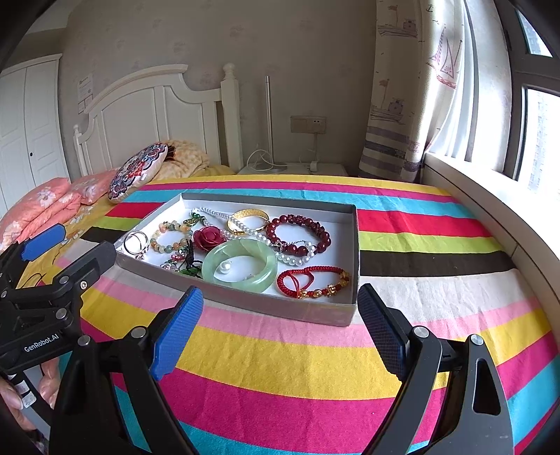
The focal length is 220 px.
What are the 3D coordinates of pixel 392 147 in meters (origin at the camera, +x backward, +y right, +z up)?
(-0.667, 0.400, 0.304)

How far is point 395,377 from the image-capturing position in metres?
0.119

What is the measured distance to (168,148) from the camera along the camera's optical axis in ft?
3.153

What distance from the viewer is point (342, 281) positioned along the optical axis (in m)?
0.199

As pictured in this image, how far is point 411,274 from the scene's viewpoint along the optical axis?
210mm

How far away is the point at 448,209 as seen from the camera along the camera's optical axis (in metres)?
0.335

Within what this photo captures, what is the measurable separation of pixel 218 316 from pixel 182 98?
118.5 centimetres

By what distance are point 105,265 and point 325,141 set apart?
108.0 centimetres

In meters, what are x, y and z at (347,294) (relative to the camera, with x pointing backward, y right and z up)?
(-0.188, 0.061, -0.058)

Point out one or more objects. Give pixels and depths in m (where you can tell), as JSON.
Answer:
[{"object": "shallow grey tray", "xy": [308, 312], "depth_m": 0.162}, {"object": "nightstand", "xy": [294, 170]}, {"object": "pastel bead bracelet", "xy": [170, 236]}, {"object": "dark red bead bracelet", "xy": [298, 233]}, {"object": "striped cloth", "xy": [315, 364], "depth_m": 0.140}, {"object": "gold bangle", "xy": [249, 219]}]

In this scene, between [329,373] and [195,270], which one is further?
[195,270]

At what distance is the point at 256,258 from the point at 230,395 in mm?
150

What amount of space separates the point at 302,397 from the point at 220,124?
1.163 metres

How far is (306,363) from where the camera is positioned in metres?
0.141

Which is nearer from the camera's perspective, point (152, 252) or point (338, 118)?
point (152, 252)

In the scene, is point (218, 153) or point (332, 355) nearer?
point (332, 355)

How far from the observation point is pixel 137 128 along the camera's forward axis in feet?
3.351

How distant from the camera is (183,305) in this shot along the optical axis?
0.088m
